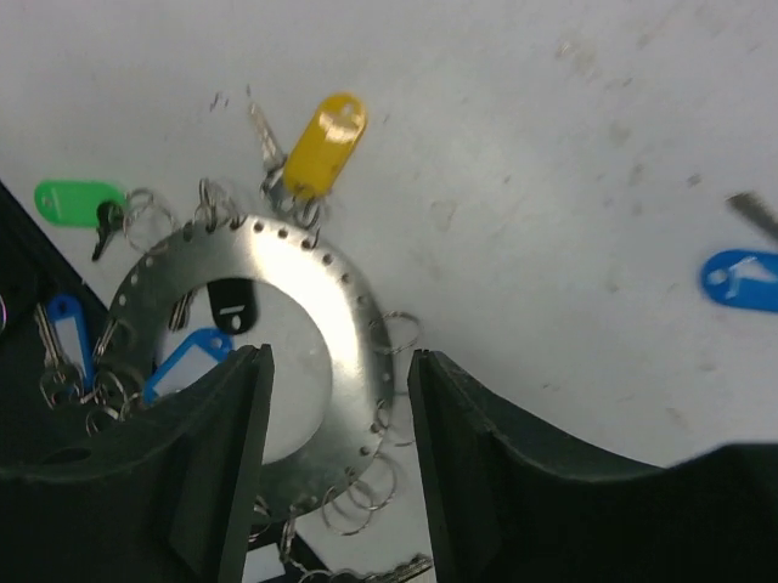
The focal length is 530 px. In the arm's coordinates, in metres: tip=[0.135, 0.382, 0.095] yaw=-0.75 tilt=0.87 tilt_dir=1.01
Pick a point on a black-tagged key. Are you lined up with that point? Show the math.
Black-tagged key: at (108, 211)
Spot straight below the gripper: (382, 329)
Gap right in the image ≈ -0.132 m
Gap up in the image ≈ 0.053 m
Image right, in the arm's axes = (cos(yaw), sin(yaw)) = (cos(-0.75), sin(-0.75)) = (0.732, -0.682)
Image up, in the arm's axes = (-sin(yaw), cos(yaw)) = (0.682, 0.732)
Move = gap right · image right + gap up · image up = -0.132 · (0.732, -0.682) + 0.053 · (0.682, 0.732) = (-0.060, 0.129) m
Target = tip + move = (0.135, 0.382) + (-0.060, 0.129) = (0.075, 0.511) m
Length of the move = √((-0.060)² + 0.129²) = 0.142 m
Lined up (within 0.02 m)? 0.142 ≥ 0.02, so no
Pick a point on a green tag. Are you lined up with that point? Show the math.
Green tag: at (68, 199)
Spot straight below the gripper: (382, 329)
Gap right in the image ≈ -0.154 m
Gap up in the image ≈ 0.060 m
Image right, in the arm's axes = (cos(yaw), sin(yaw)) = (cos(-0.75), sin(-0.75)) = (0.732, -0.682)
Image up, in the arm's axes = (-sin(yaw), cos(yaw)) = (0.682, 0.732)
Move = gap right · image right + gap up · image up = -0.154 · (0.732, -0.682) + 0.060 · (0.682, 0.732) = (-0.072, 0.149) m
Target = tip + move = (0.135, 0.382) + (-0.072, 0.149) = (0.063, 0.531) m
Length of the move = √((-0.072)² + 0.149²) = 0.165 m
Lined up (within 0.02 m)? 0.165 ≥ 0.02, so no
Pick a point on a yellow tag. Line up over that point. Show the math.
Yellow tag: at (326, 145)
Spot straight below the gripper: (382, 329)
Gap right in the image ≈ -0.023 m
Gap up in the image ≈ 0.078 m
Image right, in the arm's axes = (cos(yaw), sin(yaw)) = (cos(-0.75), sin(-0.75)) = (0.732, -0.682)
Image up, in the arm's axes = (-sin(yaw), cos(yaw)) = (0.682, 0.732)
Move = gap right · image right + gap up · image up = -0.023 · (0.732, -0.682) + 0.078 · (0.682, 0.732) = (0.036, 0.073) m
Target = tip + move = (0.135, 0.382) + (0.036, 0.073) = (0.171, 0.455) m
Length of the move = √(0.036² + 0.073²) = 0.081 m
Lined up to begin with (within 0.02 m)? 0.081 ≥ 0.02, so no
